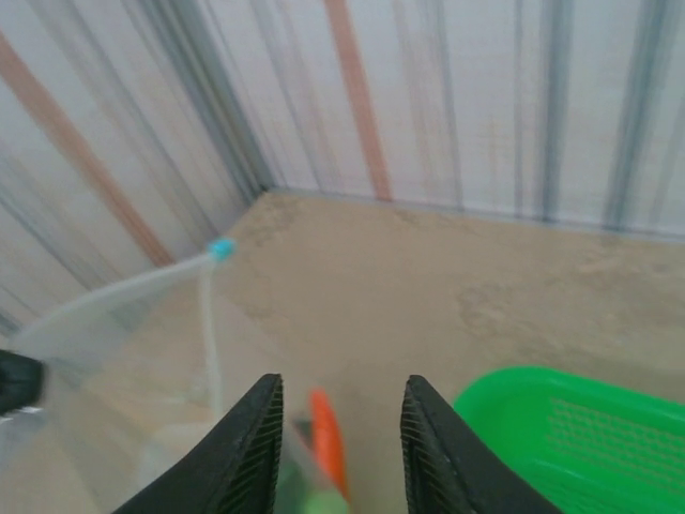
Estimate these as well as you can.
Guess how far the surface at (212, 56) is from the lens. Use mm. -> 717 mm
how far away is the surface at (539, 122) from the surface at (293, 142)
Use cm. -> 42.0 cm
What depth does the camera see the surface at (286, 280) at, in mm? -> 643 mm
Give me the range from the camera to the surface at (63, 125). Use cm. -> 59.3 cm
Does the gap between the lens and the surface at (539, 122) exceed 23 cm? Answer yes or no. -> yes
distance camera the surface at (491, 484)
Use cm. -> 5.7 cm
